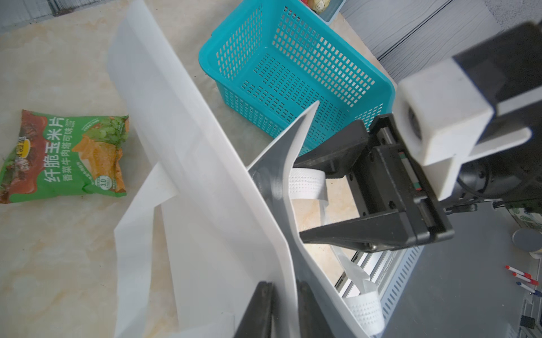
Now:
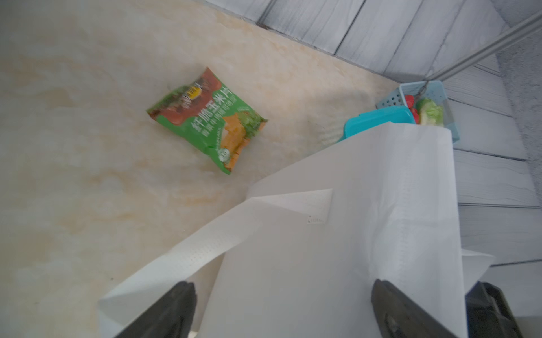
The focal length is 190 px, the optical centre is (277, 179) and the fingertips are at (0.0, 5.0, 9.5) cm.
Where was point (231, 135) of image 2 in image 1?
[95, 160]
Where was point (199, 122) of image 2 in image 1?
[52, 173]
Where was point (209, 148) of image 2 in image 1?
[85, 187]
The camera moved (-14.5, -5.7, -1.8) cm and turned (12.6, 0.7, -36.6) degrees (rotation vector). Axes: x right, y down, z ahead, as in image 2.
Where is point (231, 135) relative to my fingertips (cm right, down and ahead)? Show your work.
Same point in image 1: (95, 160)
Lens distortion: small
Corrected for the turn = (95, 160) rotated by (-12.6, -0.7, 36.6) degrees = (134, 98)
Parallax in x = 134 - 231 = -97 px
Pixels from centre = 134 - 277 = -143 px
Depth = (focal length * move right - pixels from centre * move ahead) / parallax = (190 * (-14.5) - (-143) * (-1.8)) / (-97) = (-2755 - 257.4) / (-97) = -3012.4 / (-97) = 31.1 cm
Right of the camera: about -7.5 cm
Down from the camera: about -6.7 cm
From the fingertips = (right, down, depth) - fingertips = (-7.5, -6.7, 31.1) - (0.0, 5.0, 9.5) = (-7.5, -11.7, 21.6) cm
Is that point where the fingertips would close? no
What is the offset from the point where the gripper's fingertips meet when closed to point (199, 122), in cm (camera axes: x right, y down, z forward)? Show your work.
Same point in image 1: (52, 173)
Lens distortion: small
Corrected for the turn = (52, 173) rotated by (-12.6, -0.7, 36.6) degrees = (94, 84)
Parallax in x = 94 - 199 = -105 px
Pixels from centre = 94 - 277 = -183 px
Depth = (focal length * move right - pixels from centre * move ahead) / parallax = (190 * (-14.5) - (-183) * (-1.8)) / (-105) = (-2755 - 329.4) / (-105) = -3084.4 / (-105) = 29.4 cm
Right of the camera: about -12.1 cm
Down from the camera: about -8.2 cm
From the fingertips = (right, down, depth) - fingertips = (-12.1, -8.2, 29.4) - (0.0, 5.0, 9.5) = (-12.1, -13.2, 19.9) cm
Is that point where the fingertips would close? no
